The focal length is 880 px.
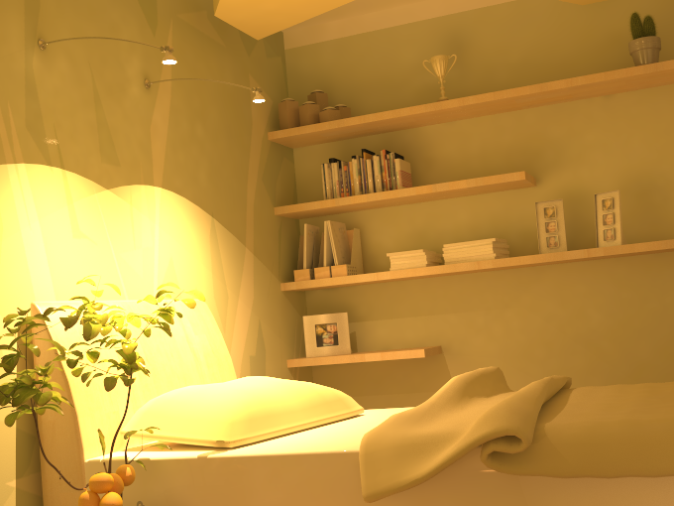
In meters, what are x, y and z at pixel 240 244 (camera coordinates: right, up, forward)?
(-0.46, 0.04, 4.26)

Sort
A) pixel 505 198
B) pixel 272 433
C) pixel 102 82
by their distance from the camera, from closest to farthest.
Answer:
pixel 272 433 → pixel 102 82 → pixel 505 198

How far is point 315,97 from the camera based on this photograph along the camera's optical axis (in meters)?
4.75

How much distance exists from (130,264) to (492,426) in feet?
5.88

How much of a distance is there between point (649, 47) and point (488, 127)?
89 cm

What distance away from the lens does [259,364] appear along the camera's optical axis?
14.1 feet

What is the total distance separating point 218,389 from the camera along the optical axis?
2.96 m

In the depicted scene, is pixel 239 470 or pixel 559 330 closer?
pixel 239 470

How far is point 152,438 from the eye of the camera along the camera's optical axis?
9.20 feet

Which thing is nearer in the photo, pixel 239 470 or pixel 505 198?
pixel 239 470

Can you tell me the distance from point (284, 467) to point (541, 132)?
8.44ft

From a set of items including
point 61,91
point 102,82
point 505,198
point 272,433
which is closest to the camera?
point 272,433

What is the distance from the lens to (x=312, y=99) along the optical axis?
15.6 ft

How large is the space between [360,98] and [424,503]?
291 centimetres

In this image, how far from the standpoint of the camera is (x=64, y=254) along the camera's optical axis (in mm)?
3099

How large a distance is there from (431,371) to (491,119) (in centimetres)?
134

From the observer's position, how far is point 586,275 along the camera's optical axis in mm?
4291

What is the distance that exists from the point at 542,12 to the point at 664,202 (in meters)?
1.14

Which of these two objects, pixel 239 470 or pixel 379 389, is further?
pixel 379 389

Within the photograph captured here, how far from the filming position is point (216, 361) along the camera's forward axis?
142 inches

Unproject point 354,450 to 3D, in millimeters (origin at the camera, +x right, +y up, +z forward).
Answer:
(48, -542, 2398)

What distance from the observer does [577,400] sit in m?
2.73

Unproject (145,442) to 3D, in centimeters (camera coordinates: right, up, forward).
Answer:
(-66, -65, 305)
